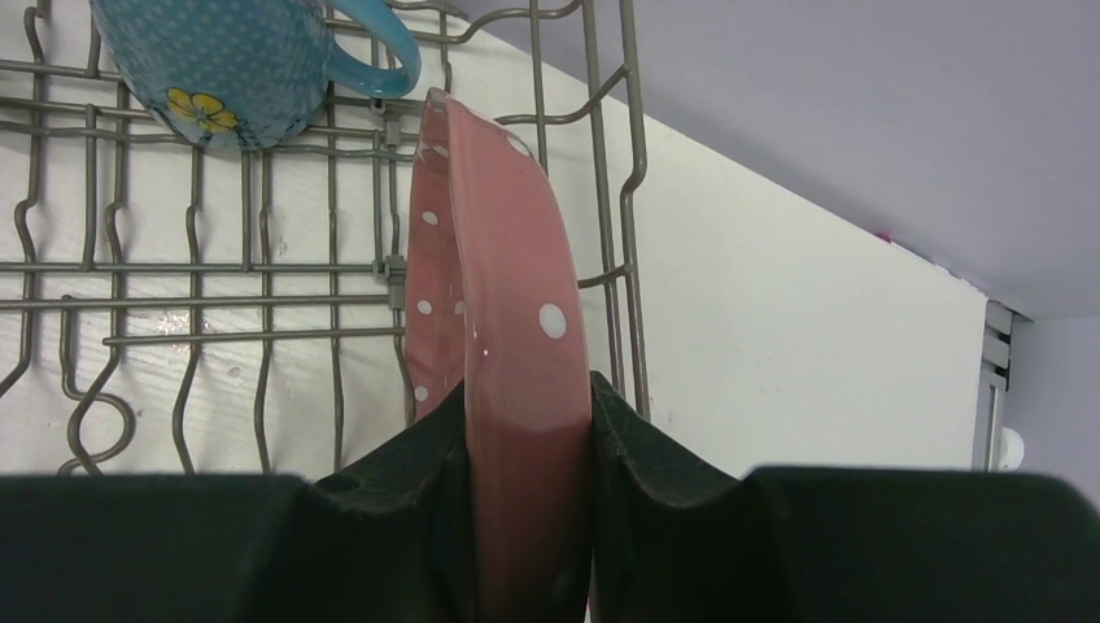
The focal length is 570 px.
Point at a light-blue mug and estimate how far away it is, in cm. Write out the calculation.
Location: (231, 64)
Edge pixels: (122, 75), (418, 75)
Apparent size = 418 - 122 = 296 px
Actual size: about 11.1 cm
Depth = focal length * actual size / apparent size = 570 * 11.1 / 296 = 21.4 cm
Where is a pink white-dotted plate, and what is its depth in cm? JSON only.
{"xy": [494, 325], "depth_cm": 9.9}
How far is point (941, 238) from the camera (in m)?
0.40
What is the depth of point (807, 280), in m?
0.38
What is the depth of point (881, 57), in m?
0.27
